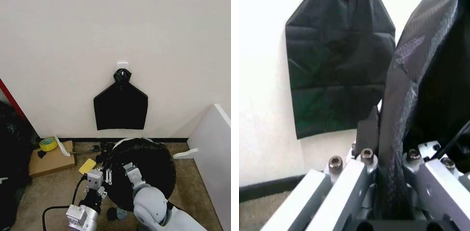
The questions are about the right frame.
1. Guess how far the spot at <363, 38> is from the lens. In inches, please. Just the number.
17.2
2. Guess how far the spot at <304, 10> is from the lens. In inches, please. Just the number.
15.2
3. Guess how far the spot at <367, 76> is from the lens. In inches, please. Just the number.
18.8
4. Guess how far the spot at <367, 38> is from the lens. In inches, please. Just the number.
17.3
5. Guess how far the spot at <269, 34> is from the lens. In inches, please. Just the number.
15.8
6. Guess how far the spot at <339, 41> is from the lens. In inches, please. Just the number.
16.7
